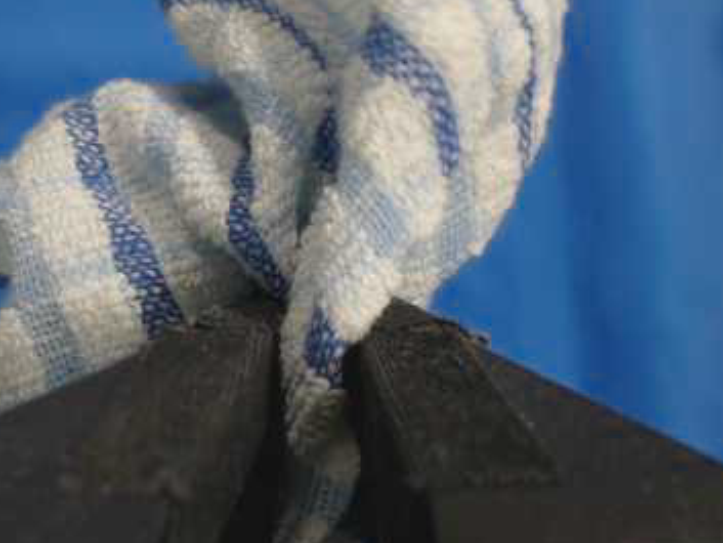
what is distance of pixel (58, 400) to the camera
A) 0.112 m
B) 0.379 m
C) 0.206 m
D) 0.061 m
A) 0.112 m
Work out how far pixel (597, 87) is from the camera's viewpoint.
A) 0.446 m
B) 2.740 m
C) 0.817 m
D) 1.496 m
A) 0.446 m
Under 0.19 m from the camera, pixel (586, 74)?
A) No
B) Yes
A) No
